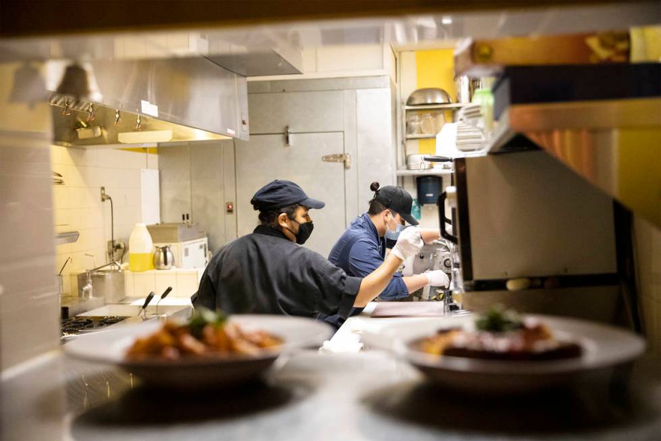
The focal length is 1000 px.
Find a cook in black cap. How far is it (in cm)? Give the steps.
Location: (289, 263)
Endpoints: (206, 267), (419, 251)
Size in pixels = sqrt((419 - 206)**2 + (267 - 251)**2) = 214 px
Physical size ~ 82.7 cm
Distance from the camera = focal length * physical size / size in pixels = 1000 * 82.7 / 214 = 386.4 cm
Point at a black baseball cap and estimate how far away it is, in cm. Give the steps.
Location: (282, 196)
Endpoints: (253, 196), (325, 203)
Size in pixels = sqrt((325 - 253)**2 + (203 - 196)**2) = 72 px
Physical size ~ 29.0 cm
Distance from the camera = focal length * physical size / size in pixels = 1000 * 29.0 / 72 = 402.8 cm
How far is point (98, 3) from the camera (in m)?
2.240
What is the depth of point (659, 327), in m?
2.558
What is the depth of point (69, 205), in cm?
494.8
